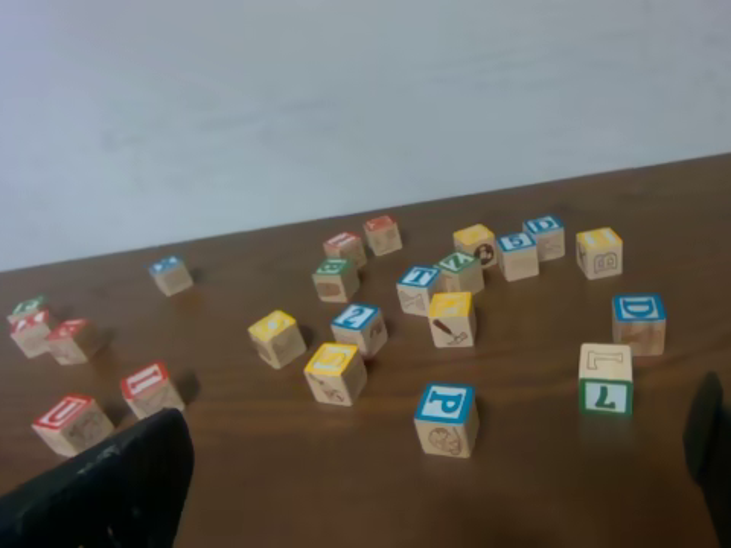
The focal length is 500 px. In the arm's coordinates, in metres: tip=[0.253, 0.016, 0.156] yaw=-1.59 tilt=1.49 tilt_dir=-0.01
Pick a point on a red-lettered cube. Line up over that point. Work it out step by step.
Red-lettered cube: pixel (75, 426)
Going straight down, the gripper lands: below the picture
Gap right in the picture ~ -0.279 m
Gap up in the picture ~ 0.176 m
Picture right, in the arm's axes = (cos(yaw), sin(yaw)) = (cos(-1.59), sin(-1.59)) = (-0.019, -1.000)
Picture up, in the arm's axes = (-sin(yaw), cos(yaw)) = (1.000, -0.019)
Move = gap right * picture right + gap up * picture up = -0.279 * (-0.019, -1.000) + 0.176 * (1.000, -0.019) = (0.181, 0.276) m
Target = tip + move = (0.253, 0.016) + (0.181, 0.276) = (0.434, 0.292) m
Distance to move = sqrt(0.181**2 + 0.276**2) = 0.330 m
Lined up to begin with (within 0.02 m)? 0.330 >= 0.02, so no
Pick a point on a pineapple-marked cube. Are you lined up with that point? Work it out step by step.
Pineapple-marked cube: pixel (606, 382)
Going straight down, the gripper lands: below the picture
Gap right in the picture ~ 0.075 m
Gap up in the picture ~ 0.152 m
Picture right, in the arm's axes = (cos(yaw), sin(yaw)) = (cos(-1.59), sin(-1.59)) = (-0.019, -1.000)
Picture up, in the arm's axes = (-sin(yaw), cos(yaw)) = (1.000, -0.019)
Move = gap right * picture right + gap up * picture up = 0.075 * (-0.019, -1.000) + 0.152 * (1.000, -0.019) = (0.151, -0.078) m
Target = tip + move = (0.253, 0.016) + (0.151, -0.078) = (0.404, -0.062) m
Distance to move = sqrt(0.151**2 + (-0.078)**2) = 0.170 m
Lined up (within 0.02 m)? 0.170 >= 0.02, so no
